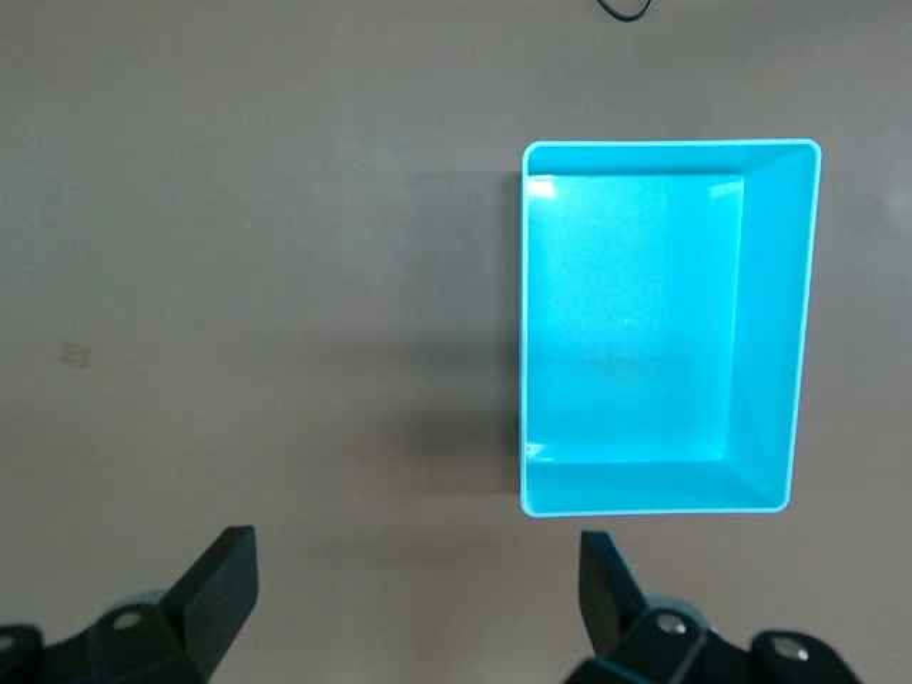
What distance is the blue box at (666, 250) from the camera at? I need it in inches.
21.5 in
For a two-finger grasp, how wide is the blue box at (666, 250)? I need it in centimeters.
24.7 cm
